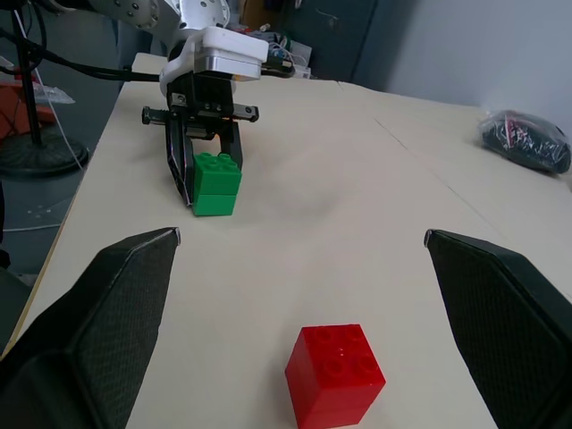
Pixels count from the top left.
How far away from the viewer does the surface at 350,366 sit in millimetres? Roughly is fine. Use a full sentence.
The z-distance from the camera to the surface at 350,366 is 151 millimeters.
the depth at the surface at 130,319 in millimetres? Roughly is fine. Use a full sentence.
The camera depth at the surface at 130,319 is 69 millimeters.
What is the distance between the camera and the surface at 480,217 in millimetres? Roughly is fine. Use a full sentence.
The range from the camera to the surface at 480,217 is 385 millimeters.
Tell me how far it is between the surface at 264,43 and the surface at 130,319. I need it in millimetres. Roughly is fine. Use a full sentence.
The surface at 130,319 lies at a distance from the surface at 264,43 of about 218 millimeters.
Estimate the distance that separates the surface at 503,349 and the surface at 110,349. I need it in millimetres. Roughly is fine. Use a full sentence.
The real-world distance between the surface at 503,349 and the surface at 110,349 is approximately 72 millimeters.
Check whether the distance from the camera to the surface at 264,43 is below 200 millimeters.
No.
